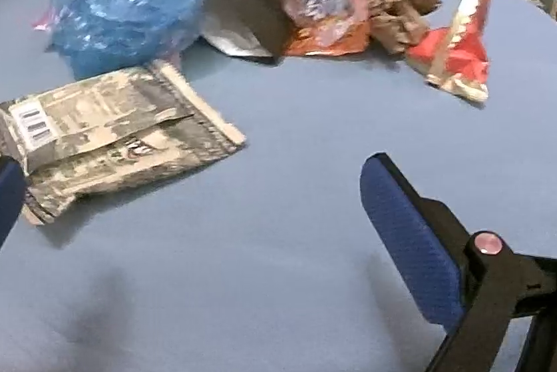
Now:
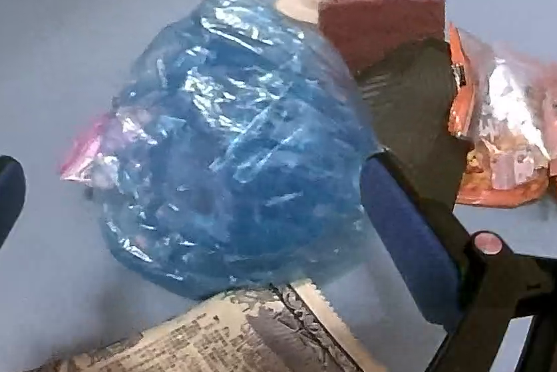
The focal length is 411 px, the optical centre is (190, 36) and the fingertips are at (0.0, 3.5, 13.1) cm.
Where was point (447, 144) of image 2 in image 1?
[275, 17]
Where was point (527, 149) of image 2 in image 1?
[344, 20]
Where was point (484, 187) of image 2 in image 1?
[310, 45]
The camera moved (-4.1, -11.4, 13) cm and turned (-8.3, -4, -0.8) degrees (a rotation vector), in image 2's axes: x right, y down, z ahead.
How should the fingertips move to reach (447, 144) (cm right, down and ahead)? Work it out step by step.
Match in image 1: (275, 17)
Lens distortion: too large to triangulate
Depth by eye ~ 15.0 cm
Right of the camera ~ 11.3 cm
Down from the camera ~ 4.7 cm
Offset = (right, down, depth) - fingertips = (11.3, 4.7, 15.0) - (0.0, 3.5, 13.1) = (11.3, 1.2, 1.9) cm
Would the fingertips close on that exact spot? no
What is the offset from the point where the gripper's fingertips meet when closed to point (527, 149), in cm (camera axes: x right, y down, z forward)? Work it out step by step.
Match in image 1: (344, 20)
Lens distortion: too large to triangulate
Depth by eye ~ 14.4 cm
Right of the camera ~ 16.4 cm
Down from the camera ~ 5.5 cm
Offset = (right, down, depth) - fingertips = (16.4, 5.5, 14.4) - (0.0, 3.5, 13.1) = (16.4, 2.0, 1.3) cm
Would the fingertips close on that exact spot? no
